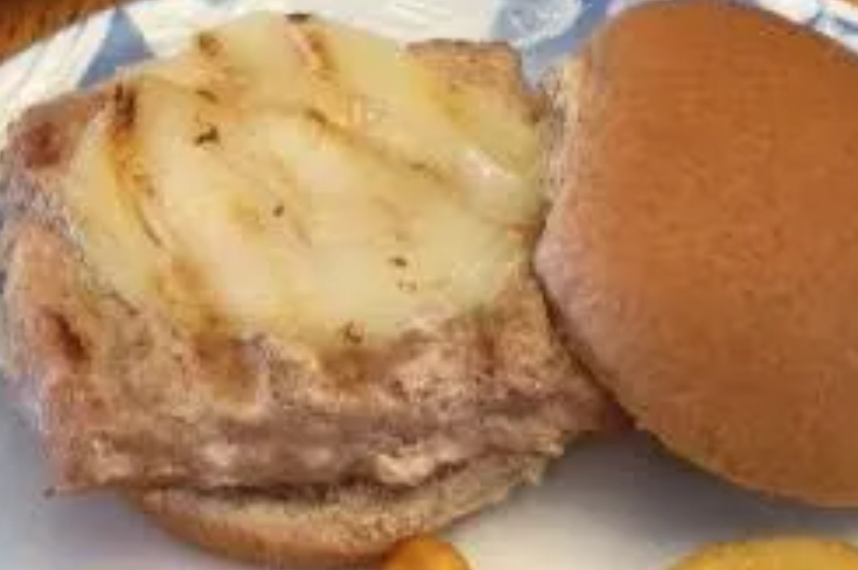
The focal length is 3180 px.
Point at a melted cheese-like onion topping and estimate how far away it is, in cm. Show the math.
Position in the image: (306, 187)
Endpoints: (68, 176), (541, 197)
Apparent size = sqrt((541 - 68)^2 + (197 - 176)^2) = 473 px
True size: about 8.4 cm
Depth = focal length * true size / apparent size = 3180 * 8.4 / 473 = 56.5 cm
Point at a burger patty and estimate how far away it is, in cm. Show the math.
Position in the image: (264, 386)
Endpoints: (12, 323), (607, 414)
Apparent size = sqrt((607 - 12)^2 + (414 - 323)^2) = 602 px
True size: about 10.4 cm
Depth = focal length * true size / apparent size = 3180 * 10.4 / 602 = 54.9 cm
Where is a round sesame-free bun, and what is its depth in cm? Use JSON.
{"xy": [779, 257], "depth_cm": 54.4}
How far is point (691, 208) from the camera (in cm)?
54.7
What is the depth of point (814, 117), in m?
0.56
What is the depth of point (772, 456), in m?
0.55
